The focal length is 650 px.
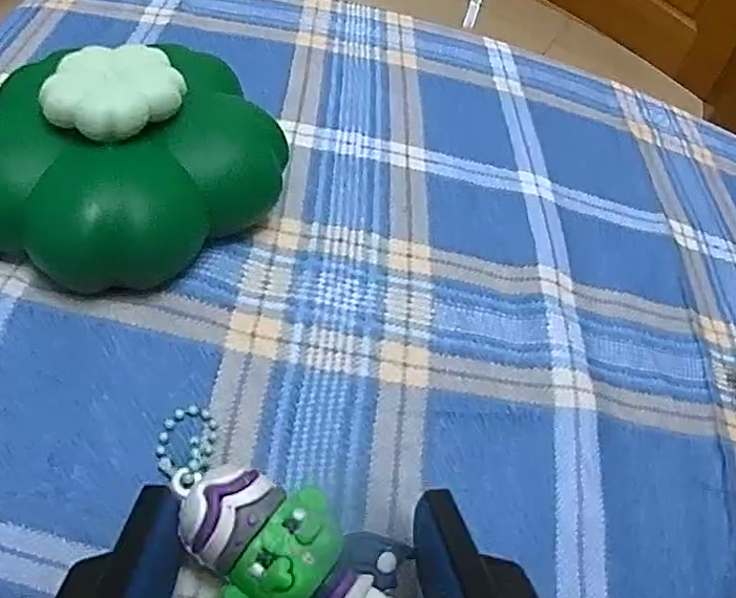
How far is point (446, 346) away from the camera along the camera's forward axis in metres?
0.17

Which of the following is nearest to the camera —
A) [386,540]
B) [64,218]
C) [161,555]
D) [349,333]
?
[161,555]

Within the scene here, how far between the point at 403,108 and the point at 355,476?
0.15 meters

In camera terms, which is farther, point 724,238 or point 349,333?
point 724,238

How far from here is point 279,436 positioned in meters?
0.14

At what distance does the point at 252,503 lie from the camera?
11.0cm

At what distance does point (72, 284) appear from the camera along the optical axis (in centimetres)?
14.7

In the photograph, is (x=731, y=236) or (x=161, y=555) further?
(x=731, y=236)

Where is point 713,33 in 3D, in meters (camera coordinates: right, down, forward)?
(1.024, -0.784, 1.585)

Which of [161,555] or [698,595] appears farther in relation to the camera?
[698,595]

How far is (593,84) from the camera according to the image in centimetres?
29.4

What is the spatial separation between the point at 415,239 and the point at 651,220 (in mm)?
105

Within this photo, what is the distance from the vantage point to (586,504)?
150mm

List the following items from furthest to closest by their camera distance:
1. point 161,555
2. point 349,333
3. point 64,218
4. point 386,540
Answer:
point 349,333 > point 64,218 > point 386,540 > point 161,555

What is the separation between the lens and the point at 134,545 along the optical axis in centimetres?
9.2

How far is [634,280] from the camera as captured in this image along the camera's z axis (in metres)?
0.21

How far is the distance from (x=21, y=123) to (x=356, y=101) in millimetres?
124

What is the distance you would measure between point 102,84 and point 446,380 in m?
0.12

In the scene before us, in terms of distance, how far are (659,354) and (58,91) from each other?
0.19 m

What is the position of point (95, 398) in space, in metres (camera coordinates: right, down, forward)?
(-0.062, 0.022, 0.137)

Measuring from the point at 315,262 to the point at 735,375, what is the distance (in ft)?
0.48

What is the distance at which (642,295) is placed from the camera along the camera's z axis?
8.05 inches

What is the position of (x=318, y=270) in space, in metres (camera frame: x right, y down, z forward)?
(-0.013, -0.008, 0.177)
